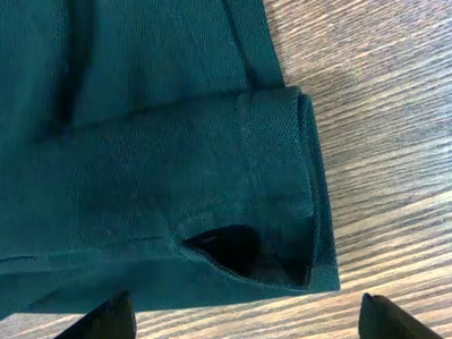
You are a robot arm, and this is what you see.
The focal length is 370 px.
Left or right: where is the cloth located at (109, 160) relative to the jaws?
left
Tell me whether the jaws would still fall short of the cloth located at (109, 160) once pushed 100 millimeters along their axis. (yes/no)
no
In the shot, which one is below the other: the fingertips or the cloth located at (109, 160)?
the fingertips
